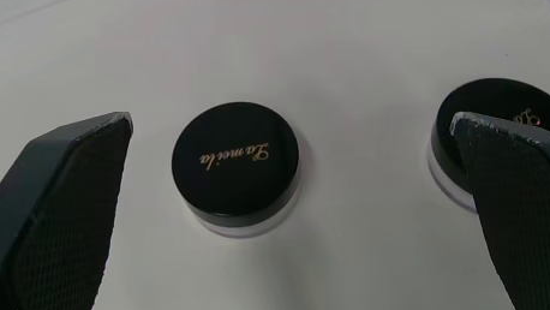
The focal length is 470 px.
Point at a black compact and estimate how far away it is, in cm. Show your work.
Position in the image: (237, 155)
Endpoints: (235, 102), (235, 236)
Span in the image = 236 - 102 = 134 px
Real span: about 5.4 cm
Distance = focal length * real span / span in the image = 470 * 5.4 / 134 = 18.9 cm
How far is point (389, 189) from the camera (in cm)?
19.5
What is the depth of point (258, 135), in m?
0.190
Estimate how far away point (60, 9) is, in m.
0.302
